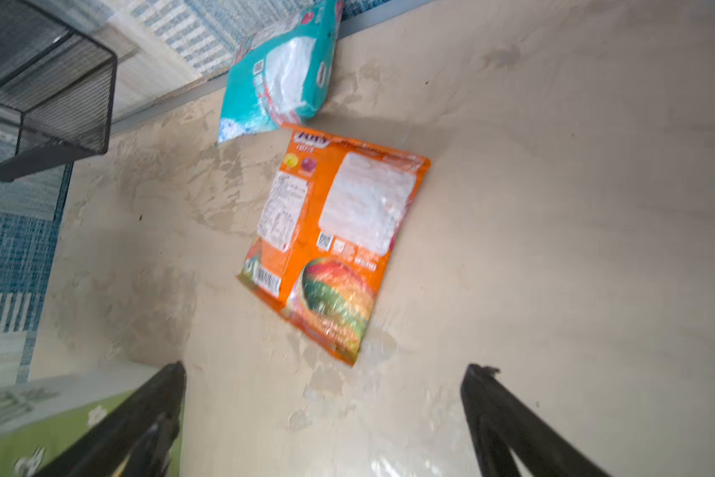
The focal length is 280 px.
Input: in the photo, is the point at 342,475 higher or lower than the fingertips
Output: Lower
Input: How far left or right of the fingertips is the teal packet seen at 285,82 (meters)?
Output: 0.037 meters to the left
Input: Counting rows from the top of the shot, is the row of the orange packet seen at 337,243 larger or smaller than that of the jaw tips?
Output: Smaller
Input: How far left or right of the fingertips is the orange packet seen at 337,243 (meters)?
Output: 0.011 meters to the right
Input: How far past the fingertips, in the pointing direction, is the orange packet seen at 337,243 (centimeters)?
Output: 12.7 centimeters
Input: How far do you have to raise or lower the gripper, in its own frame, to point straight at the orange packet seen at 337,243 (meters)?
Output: 0.024 meters down
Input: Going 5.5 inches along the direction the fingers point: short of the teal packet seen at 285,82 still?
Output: Yes
